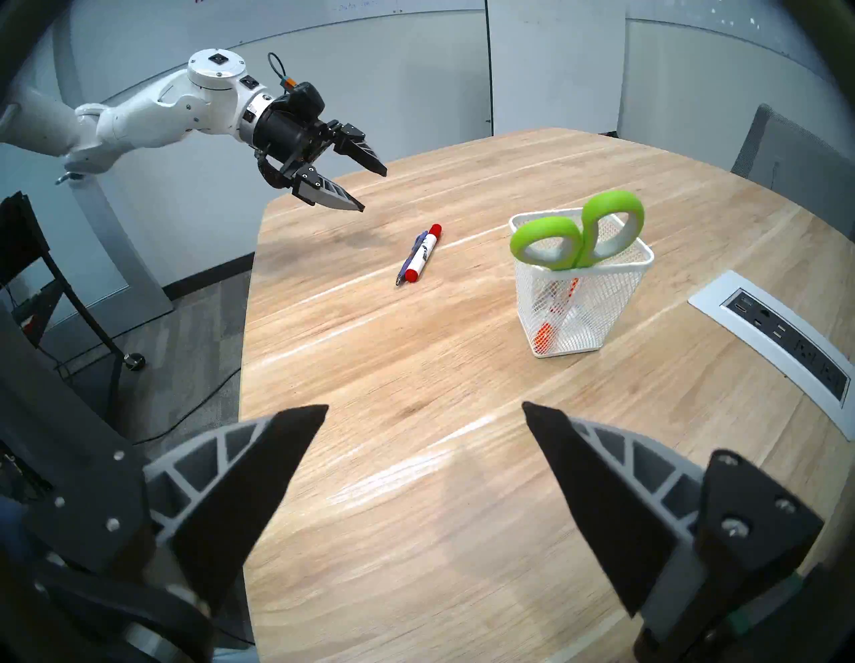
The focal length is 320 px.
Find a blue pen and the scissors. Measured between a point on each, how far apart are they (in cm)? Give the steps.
Blue pen: pixel (422, 236), depth ≈ 49.6 cm
Scissors: pixel (580, 249), depth ≈ 19.9 cm
Offset in the image plane ≈ 13.3 cm
Depth offset = 49.6 - 19.9 = 29.7 cm
Distance = √(offset in the image plane² + depth offset²) = √(13.3² + 29.7²) = 32.5 cm
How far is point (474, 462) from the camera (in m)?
0.243
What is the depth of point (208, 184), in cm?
166.8
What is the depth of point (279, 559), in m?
0.204
